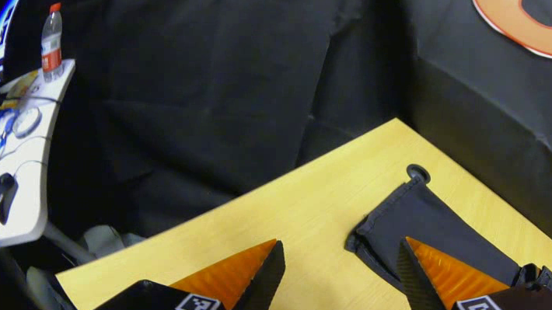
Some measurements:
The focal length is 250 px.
Question: Does pixel 469,231 appear closer to the camera than pixel 191,58 in this picture?
Answer: Yes.

Question: How far back is pixel 462,175 relative to pixel 357,270, as seen by the camera in centimeters?
Answer: About 16.8 cm.

Question: Please tell me the depth of pixel 446,53 as seen from the camera. (in centimeters)
Answer: Roughly 37.0 cm.

Question: Estimate, in the real 3D scene, the distance from pixel 469,231 to pixel 191,58. (in centimeters)
Answer: About 71.7 cm.

Question: is pixel 298,208 more distant from the lens than pixel 260,23
Answer: No.

Question: Not the pixel distance, the real one: how far is pixel 357,270 from pixel 446,53 in centimeters?
Answer: About 47.6 cm, straight-line.

Question: Kindly provide the distance between pixel 260,23 and pixel 462,175. (in centimeters)
Answer: roughly 60.4 cm

